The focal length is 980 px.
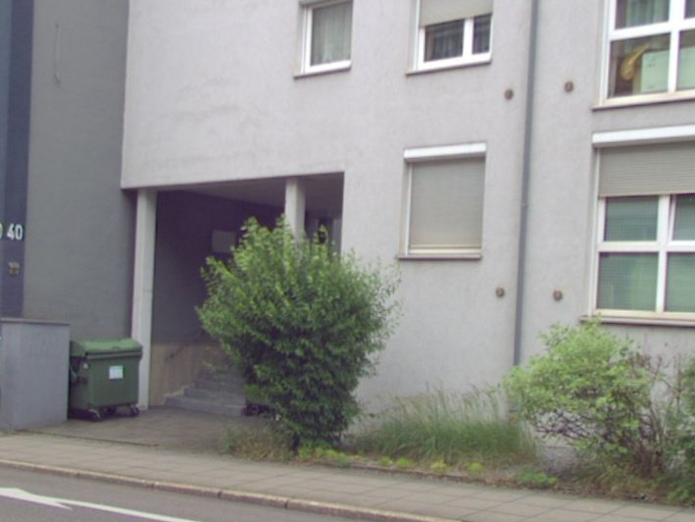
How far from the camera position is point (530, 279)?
1366 cm

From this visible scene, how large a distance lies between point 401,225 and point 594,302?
3221 millimetres

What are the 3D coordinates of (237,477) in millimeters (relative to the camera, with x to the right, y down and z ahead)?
(-1316, 2507, 11488)

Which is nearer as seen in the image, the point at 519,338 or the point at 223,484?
the point at 223,484

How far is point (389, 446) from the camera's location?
1257 cm

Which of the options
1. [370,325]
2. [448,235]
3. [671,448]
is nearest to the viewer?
[671,448]

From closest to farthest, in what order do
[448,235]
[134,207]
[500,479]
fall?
[500,479]
[448,235]
[134,207]

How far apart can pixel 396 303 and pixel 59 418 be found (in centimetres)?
658

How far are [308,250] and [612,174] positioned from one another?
412 centimetres

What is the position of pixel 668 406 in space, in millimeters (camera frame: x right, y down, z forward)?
(3306, 1480, 10316)

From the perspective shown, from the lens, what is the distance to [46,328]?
16.9 meters

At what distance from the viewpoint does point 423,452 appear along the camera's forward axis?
12097mm

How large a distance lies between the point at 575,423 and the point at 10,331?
10252 mm

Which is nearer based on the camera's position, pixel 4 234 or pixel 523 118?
pixel 523 118

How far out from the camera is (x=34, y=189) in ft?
57.5

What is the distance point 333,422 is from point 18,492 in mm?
4335

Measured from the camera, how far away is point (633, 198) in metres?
13.2

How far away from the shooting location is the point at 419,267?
14757mm

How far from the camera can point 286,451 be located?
12872 millimetres

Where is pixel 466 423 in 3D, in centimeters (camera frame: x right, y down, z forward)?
(146, 196, 1215)

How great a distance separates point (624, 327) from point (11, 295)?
10404 millimetres

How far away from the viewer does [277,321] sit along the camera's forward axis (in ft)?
41.0

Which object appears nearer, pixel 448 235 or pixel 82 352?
pixel 448 235
